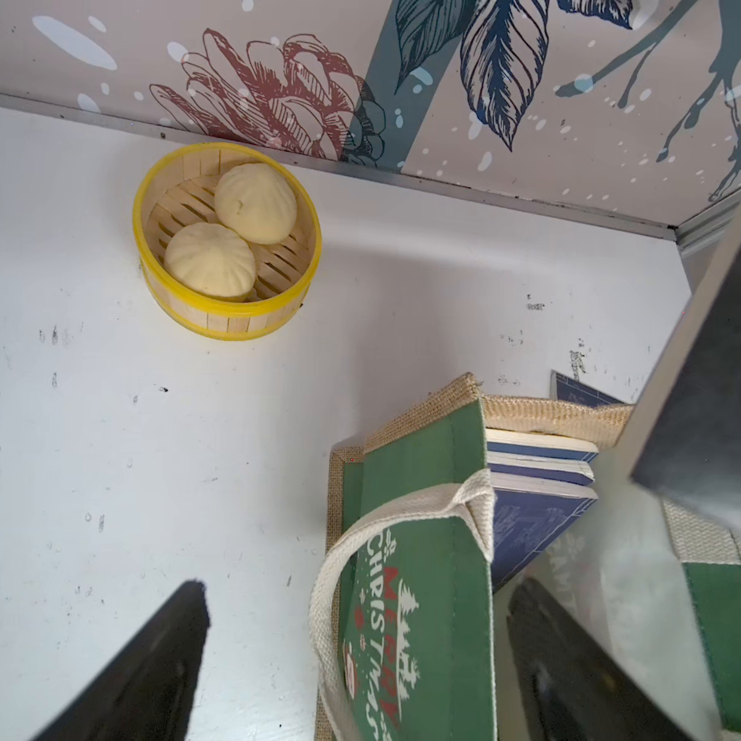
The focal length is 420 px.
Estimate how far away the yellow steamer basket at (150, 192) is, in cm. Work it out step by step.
True span ≈ 16.3 cm
Edge pixels: (139, 259), (318, 221)
Apparent span = √((318 - 139)² + (259 - 221)²) = 183 px
Depth = focal length × true span / apparent span = 420 × 16.3 / 183 = 37.4 cm
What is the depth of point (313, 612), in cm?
25.9
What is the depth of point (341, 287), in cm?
46.6
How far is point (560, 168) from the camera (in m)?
0.604
